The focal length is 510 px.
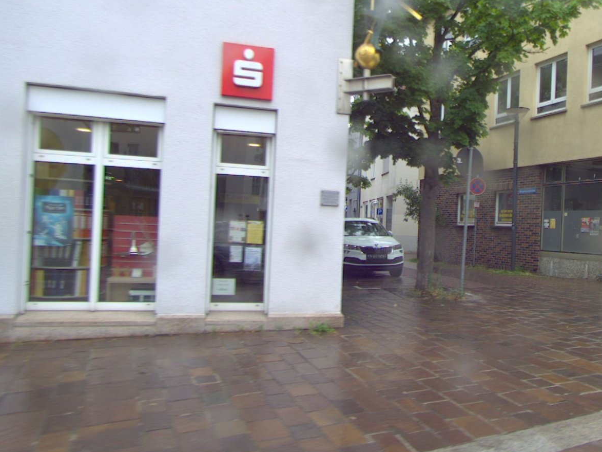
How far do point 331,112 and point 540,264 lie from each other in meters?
11.7

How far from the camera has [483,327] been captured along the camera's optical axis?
1784cm

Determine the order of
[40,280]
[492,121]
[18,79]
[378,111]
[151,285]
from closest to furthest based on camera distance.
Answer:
[18,79] → [40,280] → [151,285] → [378,111] → [492,121]

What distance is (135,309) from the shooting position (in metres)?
6.76

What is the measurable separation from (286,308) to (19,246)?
325 centimetres

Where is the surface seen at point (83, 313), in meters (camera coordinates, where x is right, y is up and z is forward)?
(-2.65, -1.04, 6.62)

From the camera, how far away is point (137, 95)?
6.55 metres

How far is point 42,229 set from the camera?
6653mm

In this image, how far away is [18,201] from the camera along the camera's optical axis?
6.44 metres

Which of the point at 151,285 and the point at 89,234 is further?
the point at 151,285

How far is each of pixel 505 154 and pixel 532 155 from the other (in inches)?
50.5

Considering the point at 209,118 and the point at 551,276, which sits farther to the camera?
the point at 551,276

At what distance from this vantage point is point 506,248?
55.1 feet

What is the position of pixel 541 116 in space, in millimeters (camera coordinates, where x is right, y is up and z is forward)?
(7684, 3383, 15367)

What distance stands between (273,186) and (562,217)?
38.0 ft

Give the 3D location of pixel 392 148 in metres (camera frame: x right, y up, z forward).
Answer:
(1.90, 1.52, 10.22)

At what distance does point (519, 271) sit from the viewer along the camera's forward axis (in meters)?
14.6

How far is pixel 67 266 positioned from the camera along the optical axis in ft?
22.9

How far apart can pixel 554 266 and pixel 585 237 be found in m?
1.41

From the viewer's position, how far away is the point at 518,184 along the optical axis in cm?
1641

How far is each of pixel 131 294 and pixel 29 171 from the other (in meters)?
1.88

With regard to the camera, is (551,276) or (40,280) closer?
(40,280)

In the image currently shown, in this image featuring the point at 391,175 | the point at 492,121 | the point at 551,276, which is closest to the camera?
the point at 551,276
